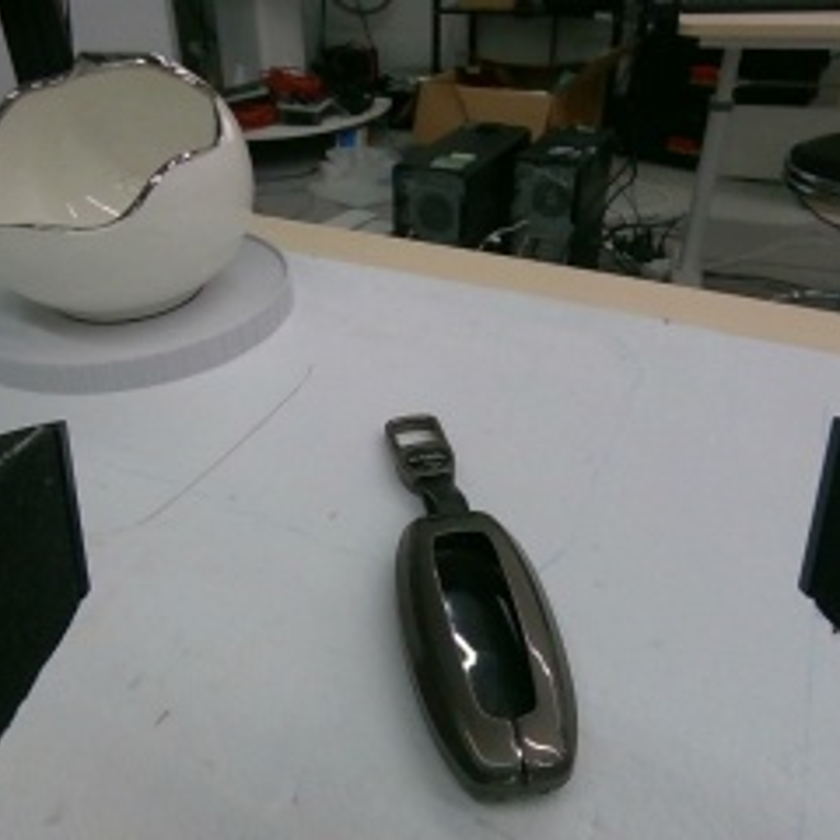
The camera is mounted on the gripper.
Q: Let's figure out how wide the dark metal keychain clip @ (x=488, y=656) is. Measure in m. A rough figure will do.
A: About 0.04 meters, judging by the image.
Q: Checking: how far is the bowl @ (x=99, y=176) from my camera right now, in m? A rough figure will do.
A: I'd estimate 0.40 meters.
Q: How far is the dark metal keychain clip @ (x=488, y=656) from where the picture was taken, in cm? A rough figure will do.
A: 20 centimeters from the camera.
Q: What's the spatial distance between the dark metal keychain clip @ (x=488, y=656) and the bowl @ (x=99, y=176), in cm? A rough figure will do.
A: About 32 centimeters apart.
